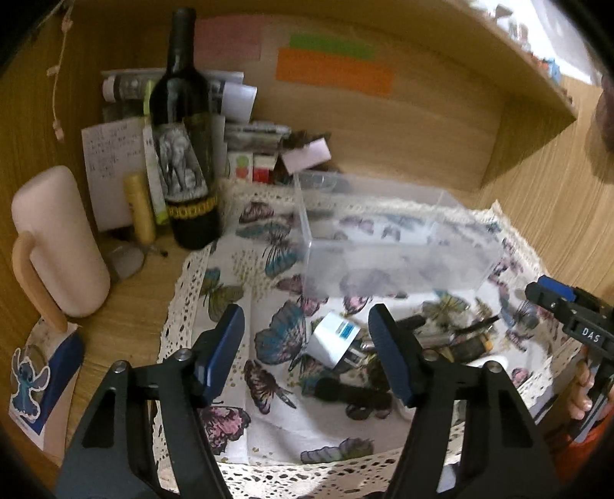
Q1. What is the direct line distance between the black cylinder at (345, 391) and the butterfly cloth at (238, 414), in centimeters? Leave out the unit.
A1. 8.4

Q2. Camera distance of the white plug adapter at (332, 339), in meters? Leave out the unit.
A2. 0.163

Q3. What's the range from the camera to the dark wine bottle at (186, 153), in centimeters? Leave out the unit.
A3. 20.2

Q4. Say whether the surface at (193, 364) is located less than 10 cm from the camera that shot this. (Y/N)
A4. Y

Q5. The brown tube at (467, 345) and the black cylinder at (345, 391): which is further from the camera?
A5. brown tube

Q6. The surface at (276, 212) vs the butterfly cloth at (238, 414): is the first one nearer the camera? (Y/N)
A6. N

